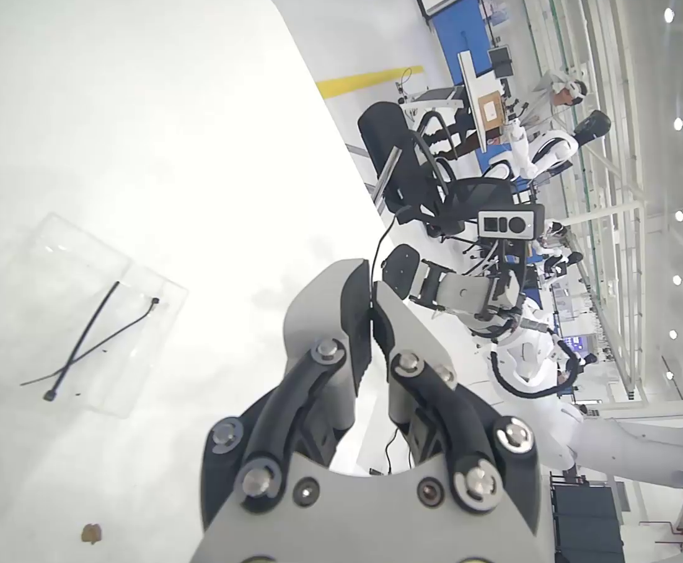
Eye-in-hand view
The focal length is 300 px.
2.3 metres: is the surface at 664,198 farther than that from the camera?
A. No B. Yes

B

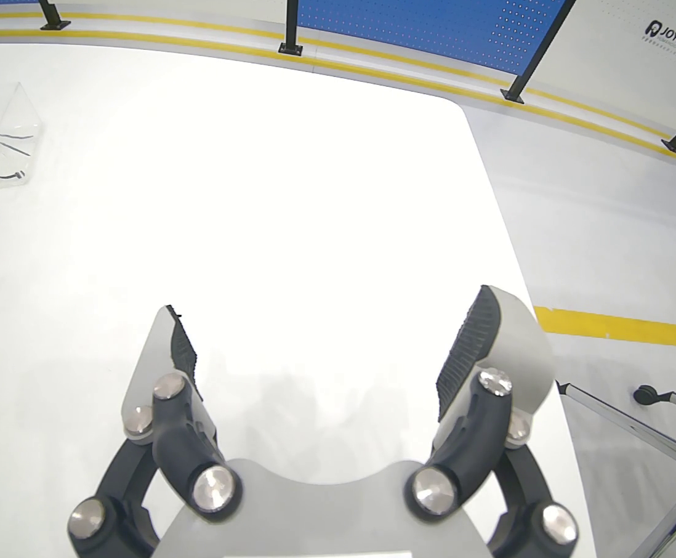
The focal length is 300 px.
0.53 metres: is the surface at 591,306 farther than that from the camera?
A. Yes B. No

A

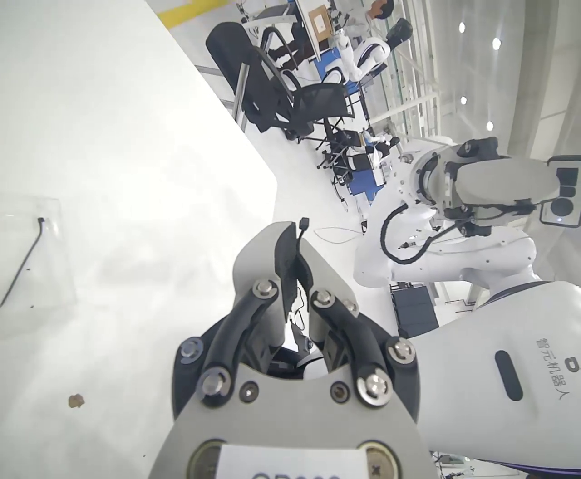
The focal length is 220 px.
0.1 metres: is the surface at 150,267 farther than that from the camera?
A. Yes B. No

A

